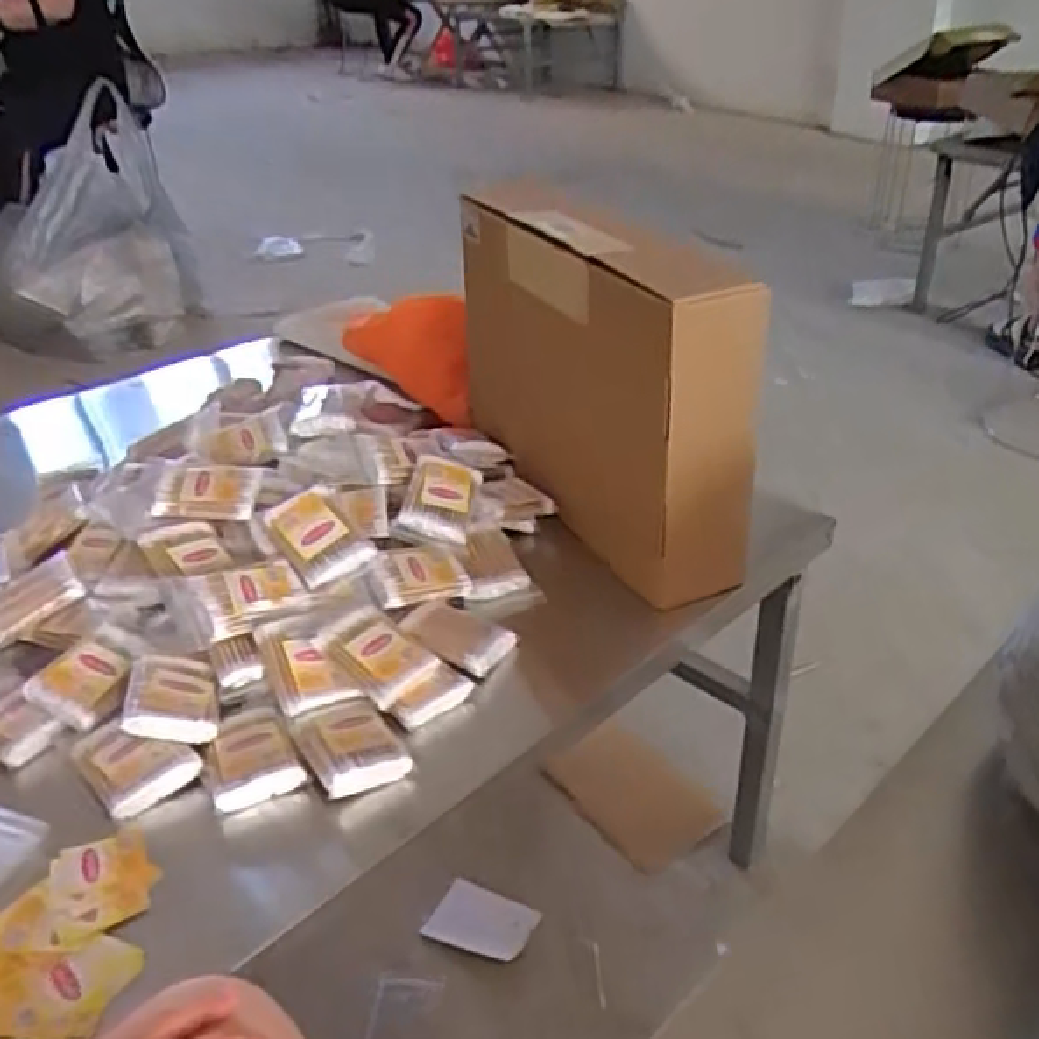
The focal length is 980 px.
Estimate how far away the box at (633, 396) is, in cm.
85.4
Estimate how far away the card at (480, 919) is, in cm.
104.5
